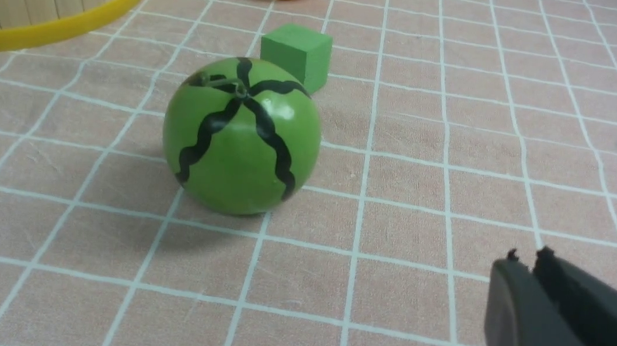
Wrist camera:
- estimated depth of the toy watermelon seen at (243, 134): 22.6 centimeters
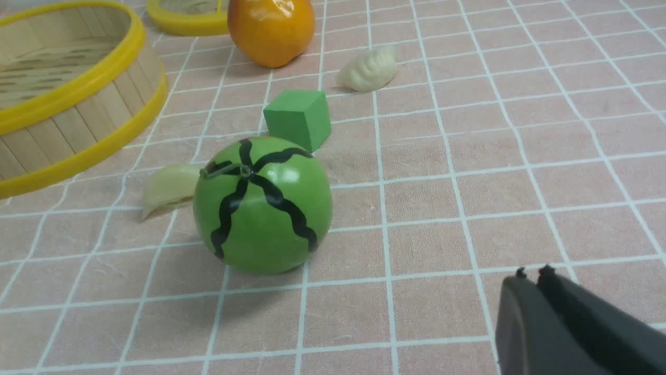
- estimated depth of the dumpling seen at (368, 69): 40.3 centimeters
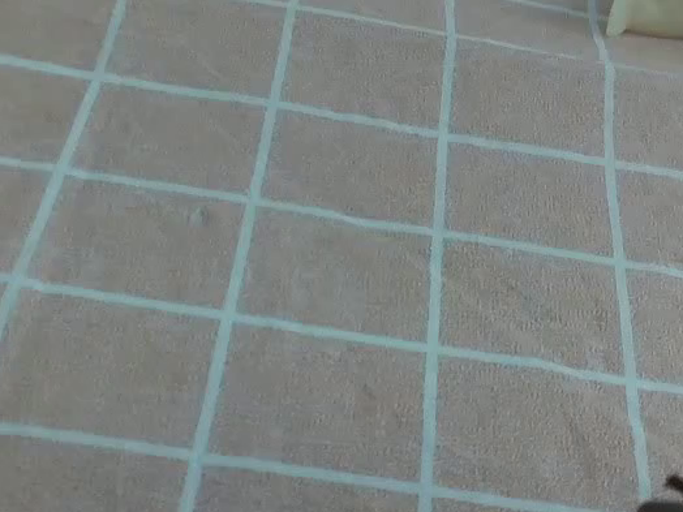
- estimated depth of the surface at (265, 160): 30.9 centimeters
